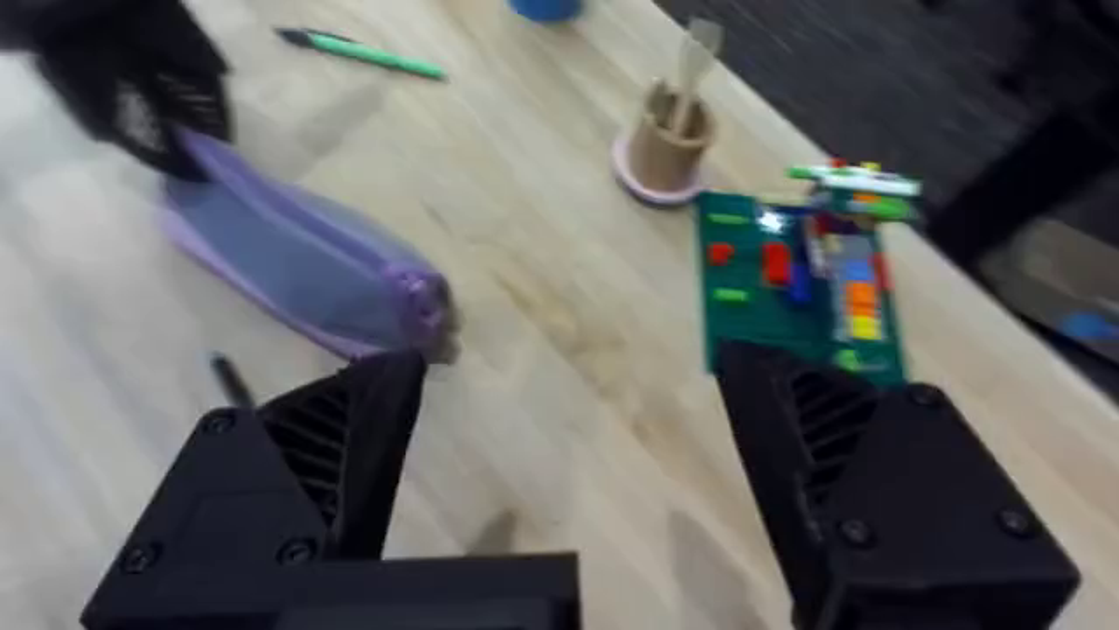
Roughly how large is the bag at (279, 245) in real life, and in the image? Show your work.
Actual span ≈ 22.2 cm
Endpoints: (164, 179), (451, 343)
Apparent span = √((451 − 164)² + (343 − 179)²) = 331 px
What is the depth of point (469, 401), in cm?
44.6
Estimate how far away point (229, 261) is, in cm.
42.3
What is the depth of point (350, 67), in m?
0.55
